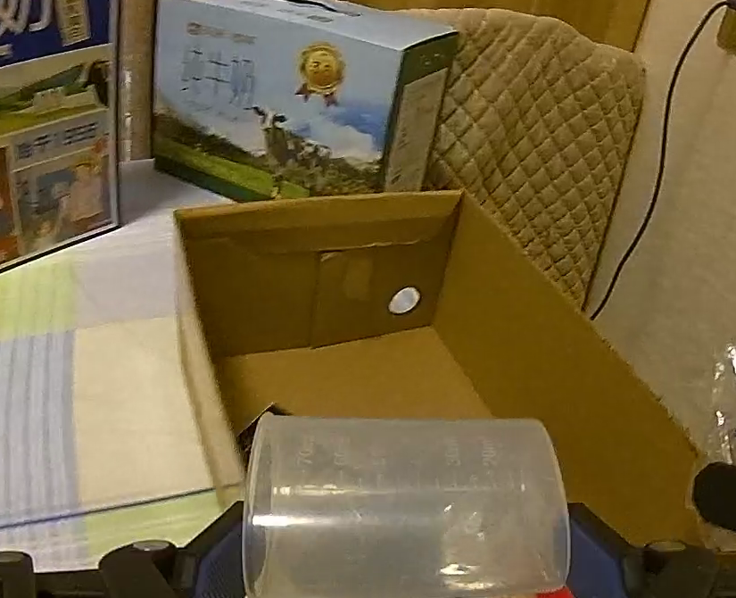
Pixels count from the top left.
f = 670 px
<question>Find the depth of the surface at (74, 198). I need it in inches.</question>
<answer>21.4 inches.</answer>
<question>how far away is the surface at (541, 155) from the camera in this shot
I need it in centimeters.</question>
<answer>85.1 centimeters.</answer>
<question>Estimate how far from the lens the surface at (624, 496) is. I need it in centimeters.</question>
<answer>34.5 centimeters.</answer>
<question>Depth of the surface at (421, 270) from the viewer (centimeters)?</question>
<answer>50.1 centimeters.</answer>
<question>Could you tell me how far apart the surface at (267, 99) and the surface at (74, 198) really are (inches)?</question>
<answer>7.6 inches.</answer>
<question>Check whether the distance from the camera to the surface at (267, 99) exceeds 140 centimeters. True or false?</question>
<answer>False.</answer>
